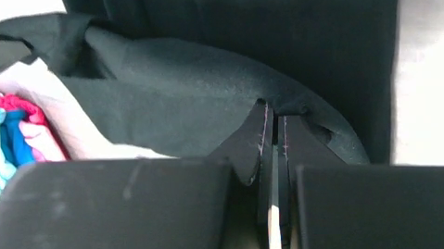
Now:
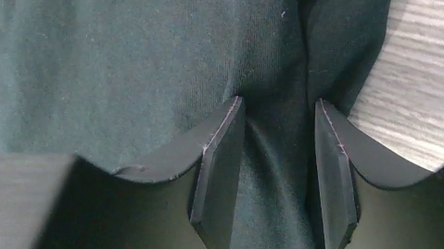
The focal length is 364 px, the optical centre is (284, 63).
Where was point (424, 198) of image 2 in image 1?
on the gripper
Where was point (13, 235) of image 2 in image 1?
on the gripper
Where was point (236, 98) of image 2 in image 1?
moved
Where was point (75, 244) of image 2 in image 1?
on the gripper
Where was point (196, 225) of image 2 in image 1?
on the gripper
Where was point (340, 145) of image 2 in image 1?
on the gripper
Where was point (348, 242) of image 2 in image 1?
on the gripper
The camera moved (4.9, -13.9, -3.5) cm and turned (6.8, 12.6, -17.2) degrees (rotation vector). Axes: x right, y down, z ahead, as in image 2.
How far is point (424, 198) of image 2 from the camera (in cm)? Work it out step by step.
Match in image 1: it moves with the camera, so can't triangulate
Estimated depth ≈ 4.2 cm
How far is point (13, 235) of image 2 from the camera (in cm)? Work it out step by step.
Match in image 1: it moves with the camera, so can't triangulate
Estimated depth ≈ 3.0 cm
